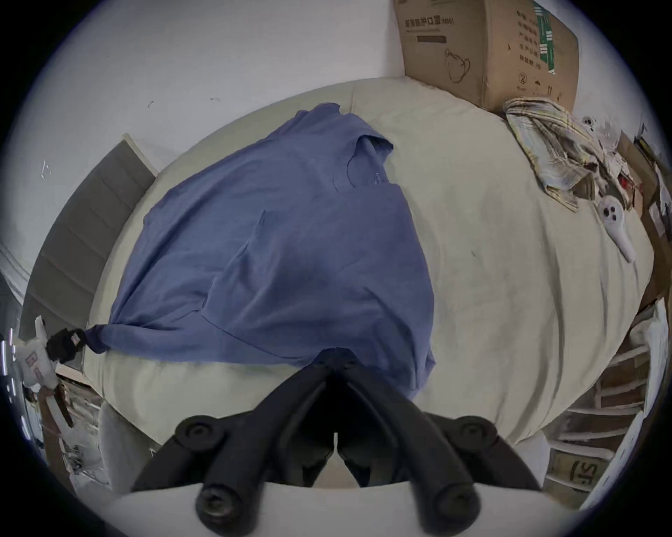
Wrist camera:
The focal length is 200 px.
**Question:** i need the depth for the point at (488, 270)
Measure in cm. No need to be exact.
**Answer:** 14

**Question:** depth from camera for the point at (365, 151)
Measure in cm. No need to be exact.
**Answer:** 25

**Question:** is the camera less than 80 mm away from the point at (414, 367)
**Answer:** No.

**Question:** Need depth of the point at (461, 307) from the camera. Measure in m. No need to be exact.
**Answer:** 0.14

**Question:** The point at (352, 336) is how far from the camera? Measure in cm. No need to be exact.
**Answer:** 14

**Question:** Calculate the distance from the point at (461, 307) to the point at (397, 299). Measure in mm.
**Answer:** 54

